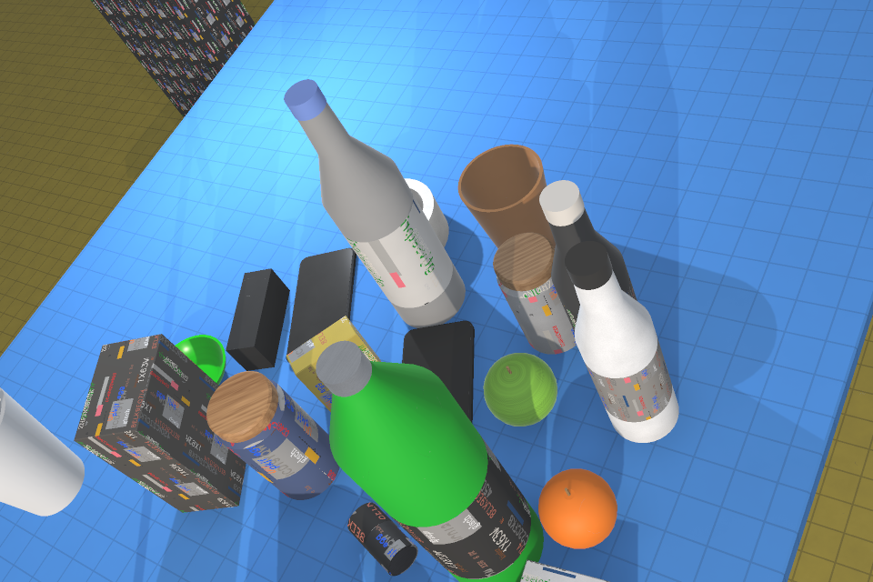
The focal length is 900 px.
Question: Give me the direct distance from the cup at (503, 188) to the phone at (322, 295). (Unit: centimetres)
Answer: It comes to 23.7cm.

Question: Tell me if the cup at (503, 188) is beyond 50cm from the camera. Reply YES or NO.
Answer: YES

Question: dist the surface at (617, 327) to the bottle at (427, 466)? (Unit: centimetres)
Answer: 18.1cm or so.

